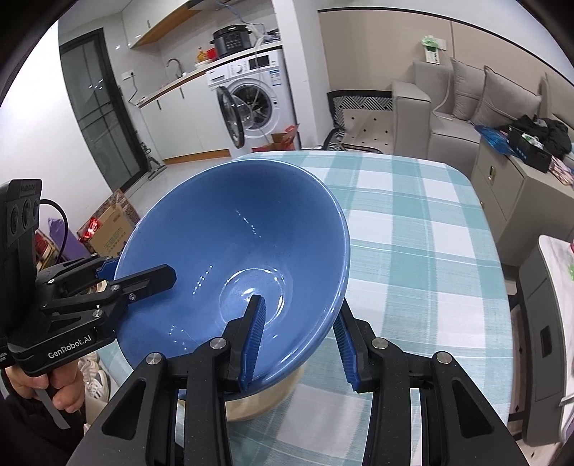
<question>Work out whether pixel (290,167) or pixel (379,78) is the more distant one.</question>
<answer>Pixel (379,78)</answer>
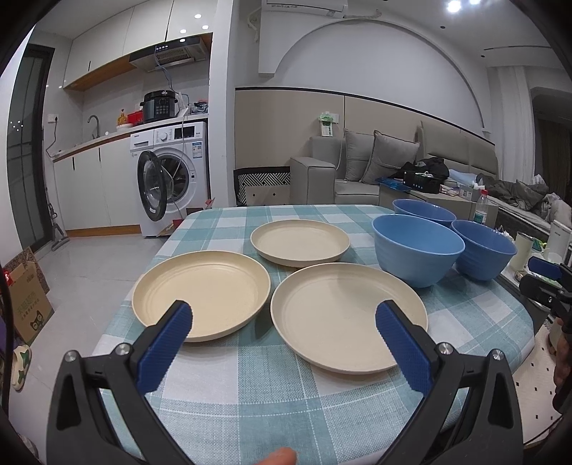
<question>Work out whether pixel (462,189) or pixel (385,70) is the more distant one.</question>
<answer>Pixel (385,70)</answer>
